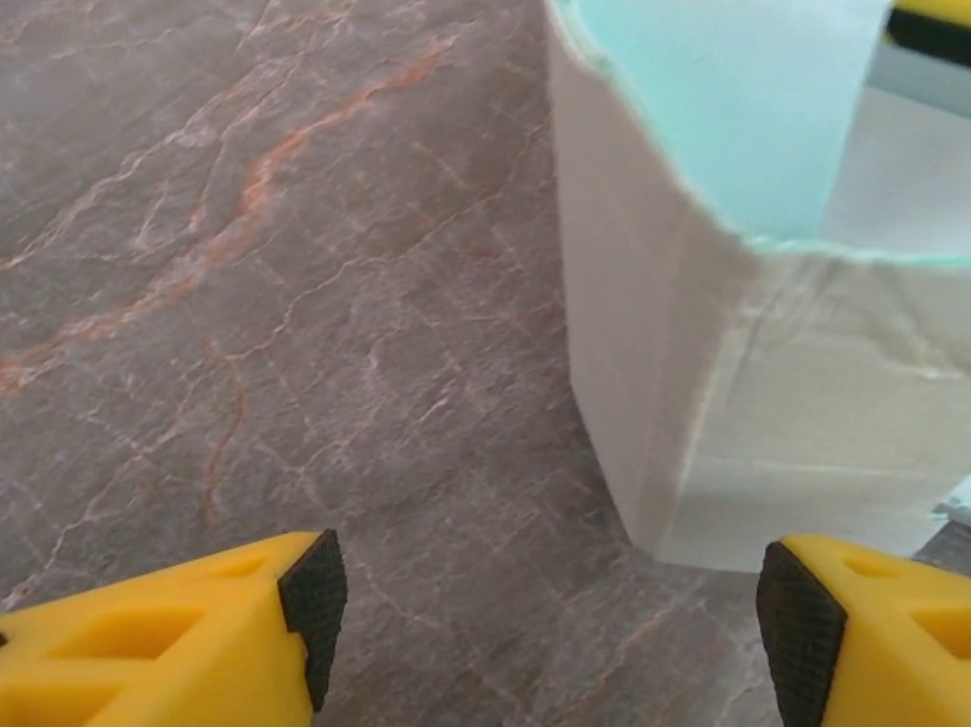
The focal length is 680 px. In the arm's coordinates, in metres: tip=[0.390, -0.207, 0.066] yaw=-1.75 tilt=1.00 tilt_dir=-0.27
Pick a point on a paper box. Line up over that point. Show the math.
Paper box: at (812, 337)
Where the gripper would land: (523, 616)
Error right in the image ≈ 0.022 m
Error up in the image ≈ 0.014 m
Image right, in the arm's axes = (cos(yaw), sin(yaw)) = (cos(-1.75), sin(-1.75)) = (-0.178, -0.984)
Image up, in the arm's axes = (-sin(yaw), cos(yaw)) = (0.984, -0.178)
Move = error right · image right + error up · image up = 0.022 · (-0.178, -0.984) + 0.014 · (0.984, -0.178) = (0.010, -0.024) m
New position = tip + move = (0.390, -0.207) + (0.010, -0.024) = (0.400, -0.231) m
Length of the move = √(0.010² + (-0.024)²) = 0.026 m
Lined up already (within 0.02 m)? 0.026 ≥ 0.02, so no
